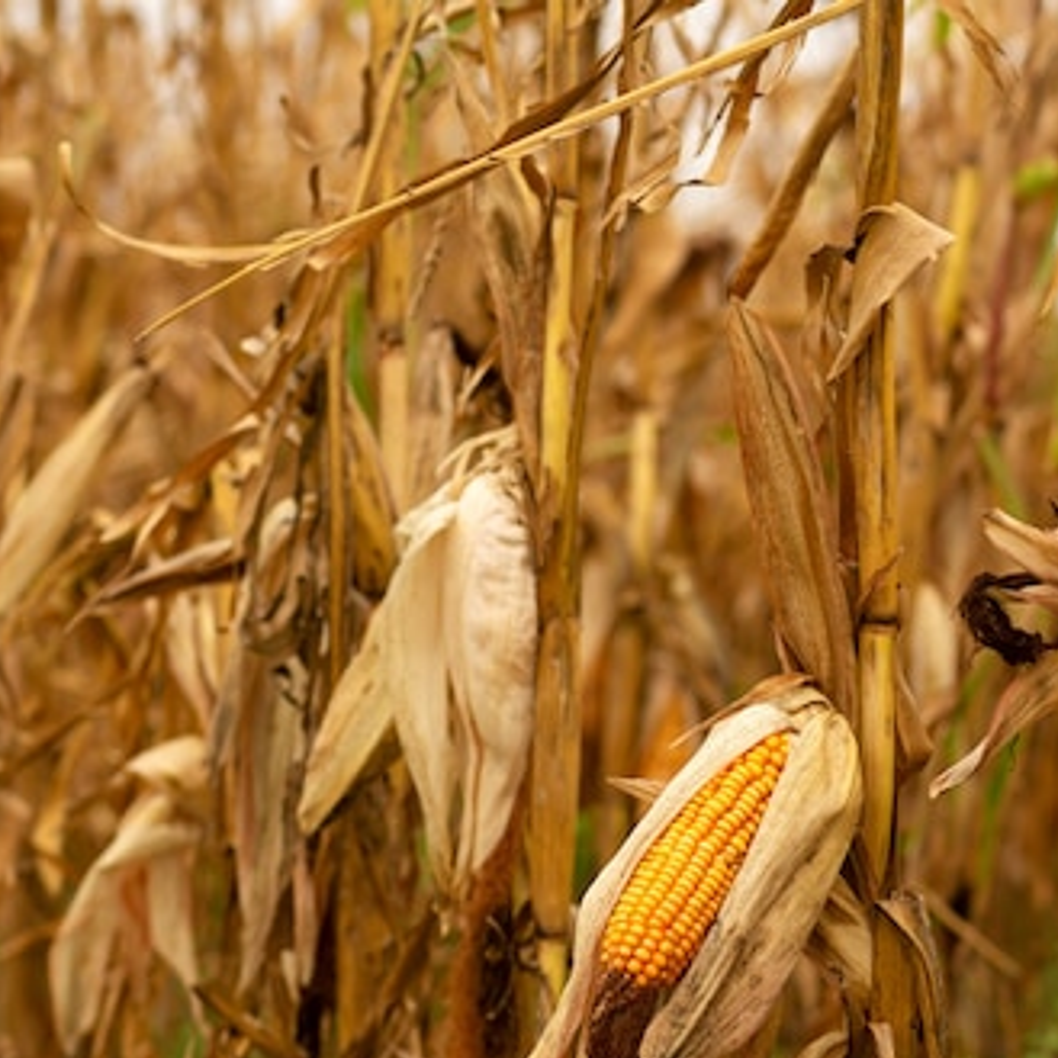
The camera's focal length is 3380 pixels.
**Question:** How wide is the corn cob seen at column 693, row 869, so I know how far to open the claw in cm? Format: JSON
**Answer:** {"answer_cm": 4}

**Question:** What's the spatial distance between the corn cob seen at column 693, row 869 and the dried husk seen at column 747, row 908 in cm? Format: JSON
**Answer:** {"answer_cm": 3}

